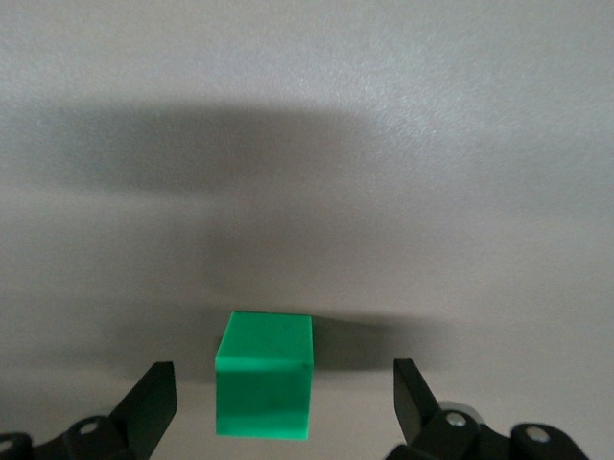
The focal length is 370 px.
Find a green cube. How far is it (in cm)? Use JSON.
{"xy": [265, 354], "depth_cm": 13.8}
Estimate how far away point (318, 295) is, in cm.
16.2
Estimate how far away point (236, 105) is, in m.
0.140
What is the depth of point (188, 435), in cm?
18.2
